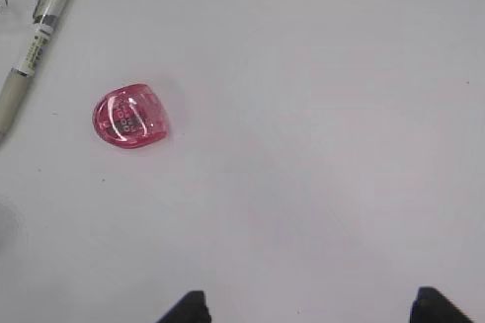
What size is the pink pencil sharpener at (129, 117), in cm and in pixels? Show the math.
True span ≈ 4.2 cm
Opposite edges: (96, 129), (162, 107)
Span in the image = √((162 − 96)² + (129 − 107)²) = 70 px
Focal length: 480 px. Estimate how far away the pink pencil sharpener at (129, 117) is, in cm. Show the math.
Depth = focal length × true span ÷ span in the image = 480 × 4.2 ÷ 70 = 28.8 cm
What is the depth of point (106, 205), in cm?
31.9
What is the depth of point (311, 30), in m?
0.338
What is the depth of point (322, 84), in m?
0.339
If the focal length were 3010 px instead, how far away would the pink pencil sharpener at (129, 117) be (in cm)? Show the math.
Depth = focal length × true span ÷ span in the image = 3010 × 4.2 ÷ 70 = 180.6 cm
